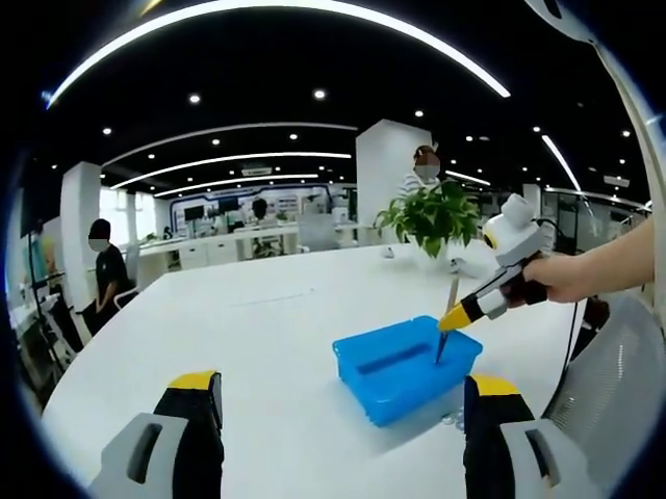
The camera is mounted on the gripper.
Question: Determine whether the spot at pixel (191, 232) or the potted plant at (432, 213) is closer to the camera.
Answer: The potted plant at (432, 213) is in front.

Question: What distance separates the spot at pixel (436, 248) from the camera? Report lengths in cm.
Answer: I'd estimate 68.8 cm.

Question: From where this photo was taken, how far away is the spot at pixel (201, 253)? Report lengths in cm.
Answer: Looks like 217.5 cm.

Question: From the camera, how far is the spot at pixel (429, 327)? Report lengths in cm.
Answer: That's 32.3 cm.

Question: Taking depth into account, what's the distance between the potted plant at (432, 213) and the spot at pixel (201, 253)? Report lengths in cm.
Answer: Estimated: 248.6 cm.

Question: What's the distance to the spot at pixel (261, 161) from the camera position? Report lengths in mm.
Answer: The depth is 4423 mm.

